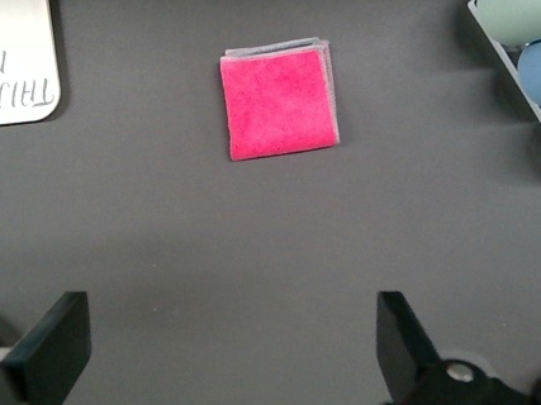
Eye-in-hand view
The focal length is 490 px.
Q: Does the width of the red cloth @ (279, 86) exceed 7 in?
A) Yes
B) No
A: B
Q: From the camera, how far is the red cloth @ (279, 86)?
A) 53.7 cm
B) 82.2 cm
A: A
